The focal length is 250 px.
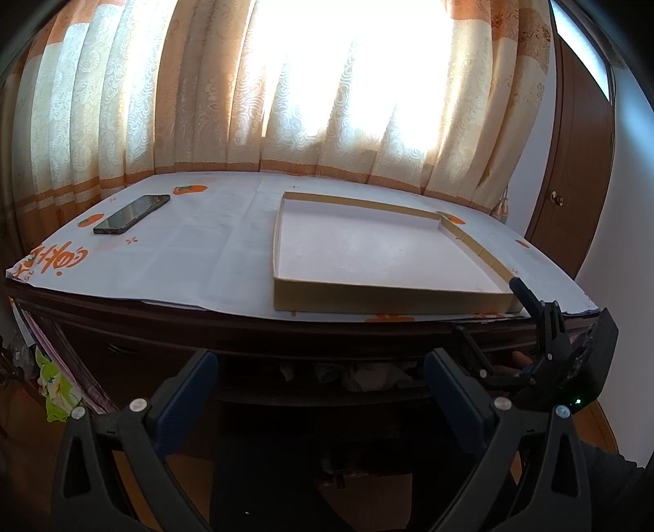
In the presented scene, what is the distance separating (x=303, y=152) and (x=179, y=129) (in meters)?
0.349

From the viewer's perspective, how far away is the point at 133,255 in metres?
0.204

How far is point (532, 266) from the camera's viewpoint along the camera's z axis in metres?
0.365

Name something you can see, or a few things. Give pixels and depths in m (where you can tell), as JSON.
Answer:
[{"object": "drawer", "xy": [352, 375]}, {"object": "tray", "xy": [388, 297], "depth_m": 0.173}]

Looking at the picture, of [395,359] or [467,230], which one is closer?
[395,359]

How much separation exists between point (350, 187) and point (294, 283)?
0.496 meters

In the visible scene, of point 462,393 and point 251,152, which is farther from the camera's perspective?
point 251,152

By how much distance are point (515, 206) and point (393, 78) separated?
2.250 ft

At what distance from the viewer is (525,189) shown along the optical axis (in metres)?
0.708

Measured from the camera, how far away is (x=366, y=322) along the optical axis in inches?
6.90

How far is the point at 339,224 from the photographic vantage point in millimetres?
355

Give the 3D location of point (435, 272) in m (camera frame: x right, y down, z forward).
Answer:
(0.133, -0.009, 0.269)

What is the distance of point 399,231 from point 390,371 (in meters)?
0.244

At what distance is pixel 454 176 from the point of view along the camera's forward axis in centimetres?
63.9

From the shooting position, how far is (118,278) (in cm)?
17.0

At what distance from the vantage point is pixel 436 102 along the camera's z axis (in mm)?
519

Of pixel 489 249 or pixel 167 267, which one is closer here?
pixel 167 267

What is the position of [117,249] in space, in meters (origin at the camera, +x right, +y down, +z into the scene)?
(-0.228, -0.035, 0.212)
